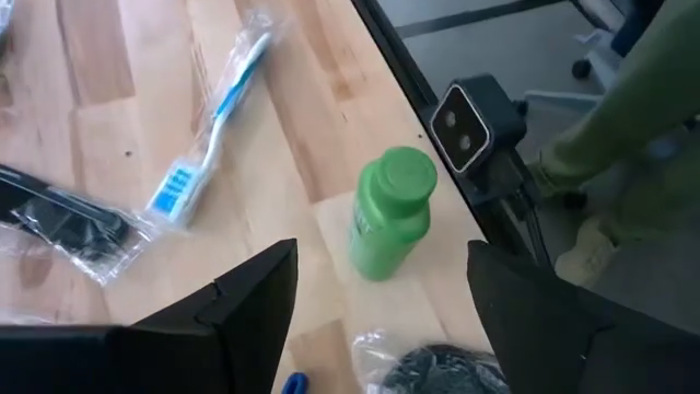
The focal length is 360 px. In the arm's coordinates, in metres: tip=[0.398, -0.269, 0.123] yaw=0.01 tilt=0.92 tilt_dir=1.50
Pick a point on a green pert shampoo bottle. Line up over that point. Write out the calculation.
Green pert shampoo bottle: at (391, 213)
Going straight down, the gripper lands at: (352, 332)
Gap right in the picture ≈ 0.006 m
Gap up in the picture ≈ 0.024 m
Picture right, in the arm's axes = (cos(yaw), sin(yaw)) = (cos(0.01), sin(0.01)) = (1.000, 0.010)
Picture up, in the arm's axes = (-sin(yaw), cos(yaw)) = (-0.010, 1.000)
Move = gap right × picture right + gap up × picture up = 0.006 × (1.000, 0.010) + 0.024 × (-0.010, 1.000) = (0.006, 0.024) m
Target = tip + move = (0.398, -0.269) + (0.006, 0.024) = (0.404, -0.245) m
Distance to move = √(0.006² + 0.024²) = 0.025 m
Already lined up (within 0.02 m)? 0.025 ≥ 0.02, so no
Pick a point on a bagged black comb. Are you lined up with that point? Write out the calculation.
Bagged black comb: at (60, 219)
Going straight down, the gripper lands at: (352, 332)
Gap right in the picture ≈ -0.169 m
Gap up in the picture ≈ 0.058 m
Picture right, in the arm's axes = (cos(yaw), sin(yaw)) = (cos(0.01), sin(0.01)) = (1.000, 0.010)
Picture up, in the arm's axes = (-sin(yaw), cos(yaw)) = (-0.010, 1.000)
Move = gap right × picture right + gap up × picture up = -0.169 × (1.000, 0.010) + 0.058 × (-0.010, 1.000) = (-0.170, 0.056) m
Target = tip + move = (0.398, -0.269) + (-0.170, 0.056) = (0.228, -0.213) m
Distance to move = √((-0.170)² + 0.056²) = 0.179 m
Lined up (within 0.02 m)? 0.179 ≥ 0.02, so no
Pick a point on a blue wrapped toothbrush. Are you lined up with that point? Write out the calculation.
Blue wrapped toothbrush: at (208, 120)
Going straight down, the gripper lands at: (352, 332)
Gap right in the picture ≈ -0.102 m
Gap up in the picture ≈ 0.137 m
Picture right, in the arm's axes = (cos(yaw), sin(yaw)) = (cos(0.01), sin(0.01)) = (1.000, 0.010)
Picture up, in the arm's axes = (-sin(yaw), cos(yaw)) = (-0.010, 1.000)
Move = gap right × picture right + gap up × picture up = -0.102 × (1.000, 0.010) + 0.137 × (-0.010, 1.000) = (-0.103, 0.136) m
Target = tip + move = (0.398, -0.269) + (-0.103, 0.136) = (0.295, -0.133) m
Distance to move = √((-0.103)² + 0.136²) = 0.171 m
Lined up (within 0.02 m)? 0.171 ≥ 0.02, so no
